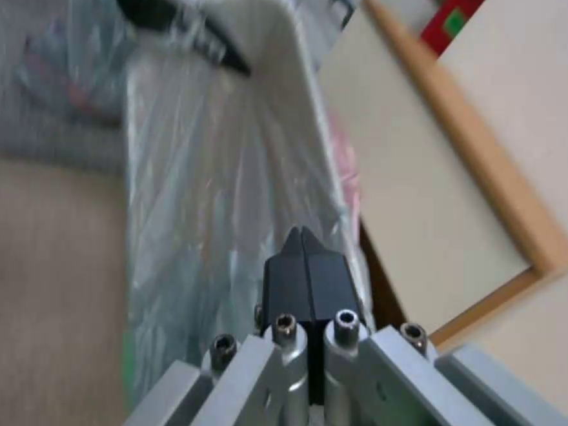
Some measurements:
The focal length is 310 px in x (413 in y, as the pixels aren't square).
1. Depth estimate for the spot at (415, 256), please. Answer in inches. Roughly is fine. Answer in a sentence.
The camera is separated from the spot at (415, 256) by 18 in.
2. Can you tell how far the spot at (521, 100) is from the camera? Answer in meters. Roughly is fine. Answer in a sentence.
Looking through the camera, the spot at (521, 100) is about 0.66 m away.
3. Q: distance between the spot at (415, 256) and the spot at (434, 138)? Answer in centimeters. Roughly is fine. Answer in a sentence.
The spot at (434, 138) lies at a distance from the spot at (415, 256) of about 13 cm.
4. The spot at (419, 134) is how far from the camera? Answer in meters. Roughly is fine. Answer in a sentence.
The estimated depth of the spot at (419, 134) from the camera is 0.45 m.
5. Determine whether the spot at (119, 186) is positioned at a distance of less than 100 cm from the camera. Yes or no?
Yes
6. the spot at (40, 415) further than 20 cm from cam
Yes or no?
Yes
